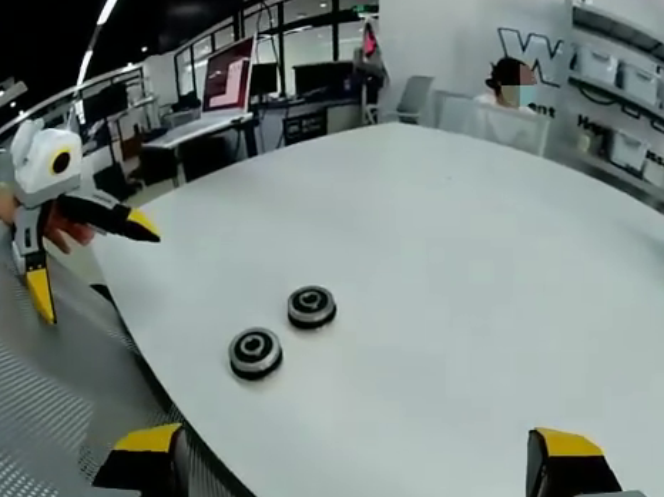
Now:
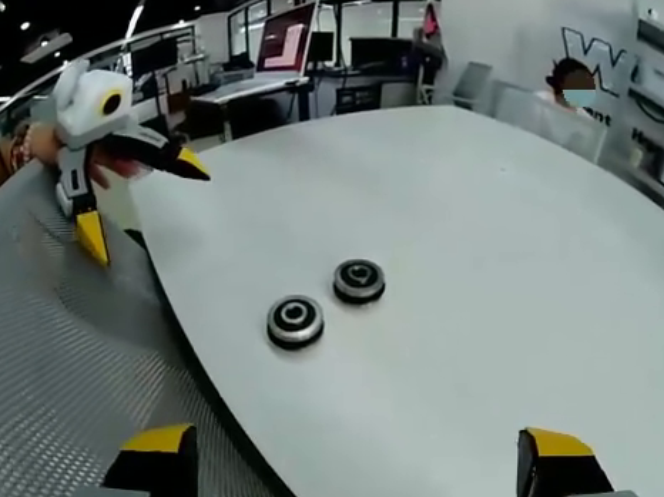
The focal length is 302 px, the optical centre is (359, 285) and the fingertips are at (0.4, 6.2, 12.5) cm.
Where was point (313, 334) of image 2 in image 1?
[273, 362]
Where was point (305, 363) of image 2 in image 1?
[269, 391]
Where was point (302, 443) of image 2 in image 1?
[276, 465]
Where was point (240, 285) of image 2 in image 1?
[201, 325]
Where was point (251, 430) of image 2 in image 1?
[226, 458]
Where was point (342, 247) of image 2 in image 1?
[294, 276]
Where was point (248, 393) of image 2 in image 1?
[219, 424]
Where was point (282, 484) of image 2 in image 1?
out of view
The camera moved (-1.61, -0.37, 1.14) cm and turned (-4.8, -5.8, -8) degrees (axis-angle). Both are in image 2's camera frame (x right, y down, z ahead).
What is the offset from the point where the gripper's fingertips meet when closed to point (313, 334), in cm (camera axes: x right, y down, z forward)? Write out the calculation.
Match in image 1: (273, 362)
Lens distortion: too large to triangulate
Depth ≈ 21.4 cm
Right of the camera = (x − centre x) × depth ÷ focal length = (313 − 359) × 21.4 ÷ 302 = -3.3 cm
Down from the camera = (y − centre y) × depth ÷ focal length = (334 − 285) × 21.4 ÷ 302 = 3.5 cm
From the fingertips = (right, down, depth) − fingertips = (-3.3, 3.5, 21.4) − (0.4, 6.2, 12.5) = (-3.7, -2.7, 8.9) cm
Between the fingers? no
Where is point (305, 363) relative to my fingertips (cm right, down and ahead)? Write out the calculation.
Match in image 1: (269, 391)
Lens distortion: too large to triangulate
Depth ≈ 21.0 cm
Right of the camera ≈ -3.9 cm
Down from the camera ≈ 5.7 cm
From the fingertips = (right, down, depth) − fingertips = (-3.9, 5.7, 21.0) − (0.4, 6.2, 12.5) = (-4.3, -0.5, 8.5) cm
Between the fingers? no
